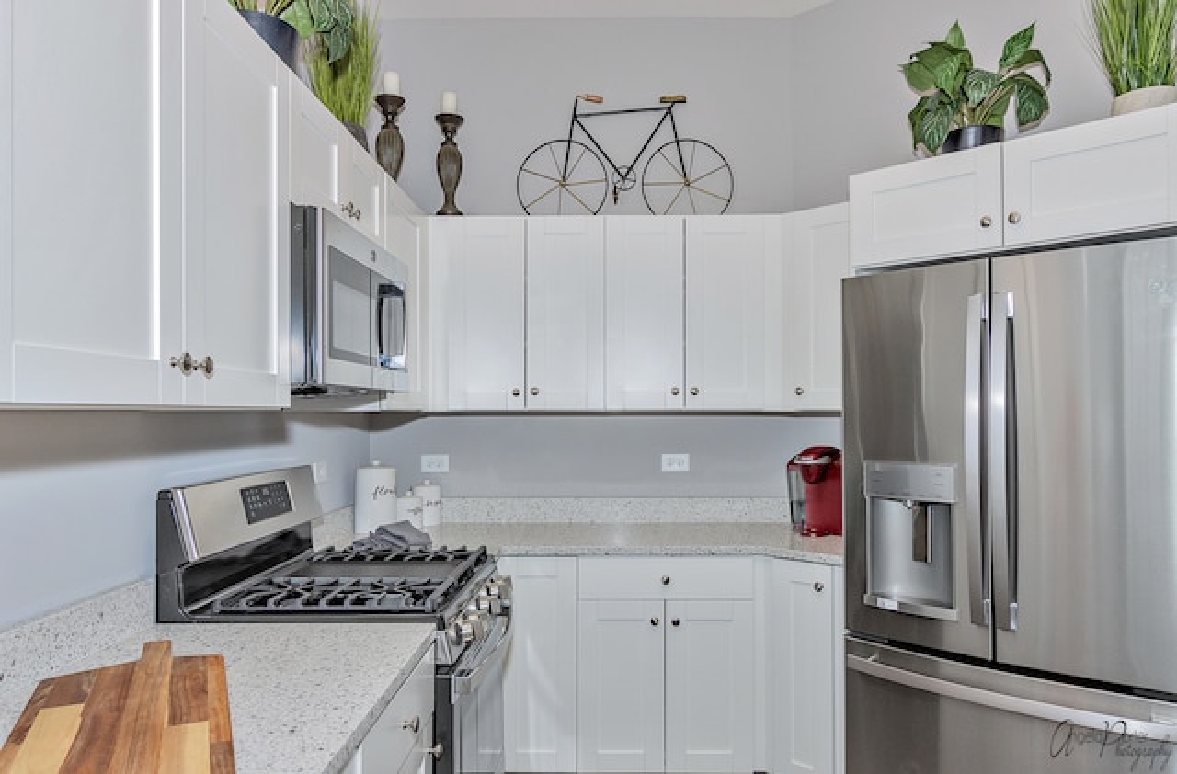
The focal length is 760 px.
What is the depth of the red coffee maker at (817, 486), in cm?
283.8
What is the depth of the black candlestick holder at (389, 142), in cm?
286.3
